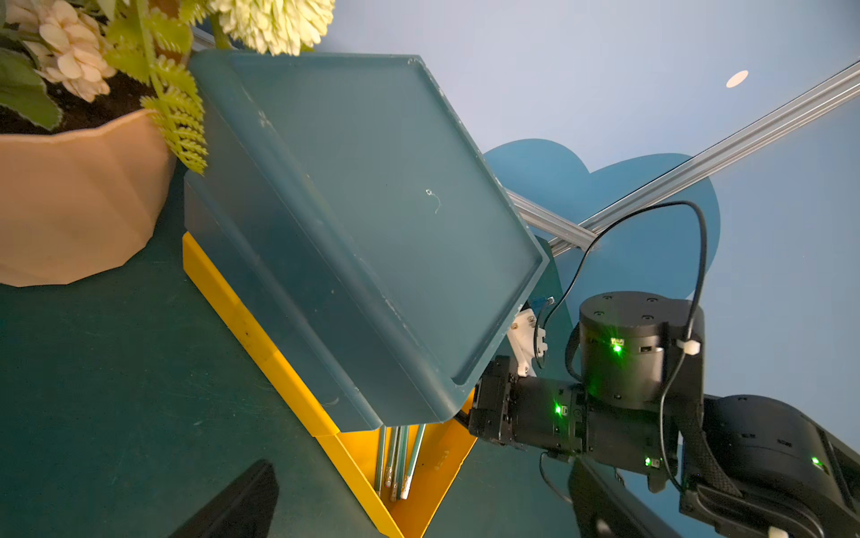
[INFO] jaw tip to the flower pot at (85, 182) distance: 21.6 cm
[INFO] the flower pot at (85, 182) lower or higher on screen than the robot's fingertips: higher
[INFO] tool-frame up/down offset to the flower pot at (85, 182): up by 5.6 cm
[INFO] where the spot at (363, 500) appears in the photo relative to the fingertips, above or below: below
